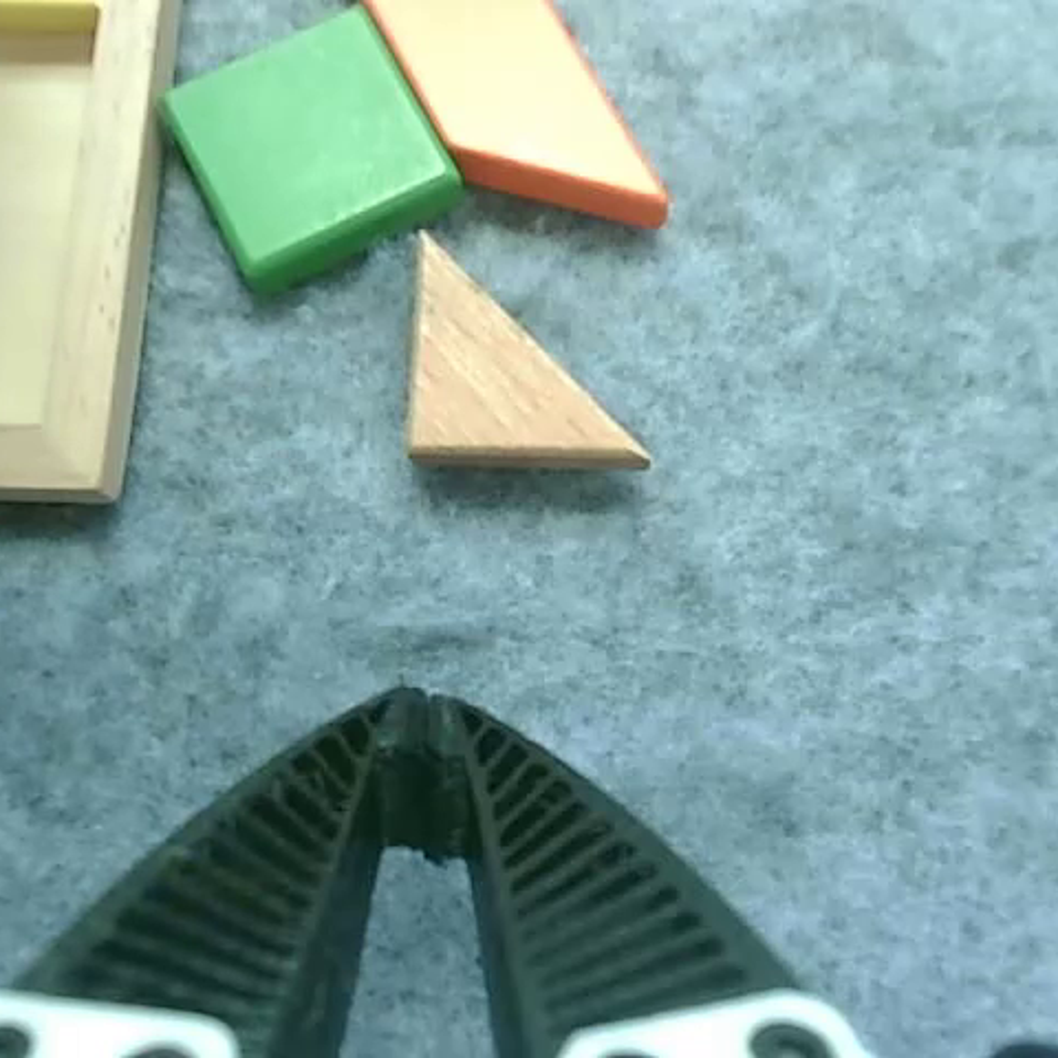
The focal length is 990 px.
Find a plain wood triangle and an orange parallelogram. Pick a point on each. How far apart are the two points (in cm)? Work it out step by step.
Plain wood triangle: pixel (488, 386), depth ≈ 14.4 cm
Orange parallelogram: pixel (521, 100), depth ≈ 15.4 cm
Offset across the image ≈ 4.6 cm
Depth offset = 15.4 - 14.4 = 1.0 cm
Total distance = √(offset across the image² + depth offset²) = √(4.6² + 1.0²) = 4.7 cm
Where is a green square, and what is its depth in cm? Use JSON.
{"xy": [314, 144], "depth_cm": 15.3}
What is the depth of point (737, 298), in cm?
15.7
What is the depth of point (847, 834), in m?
0.140
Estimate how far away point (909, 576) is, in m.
0.147
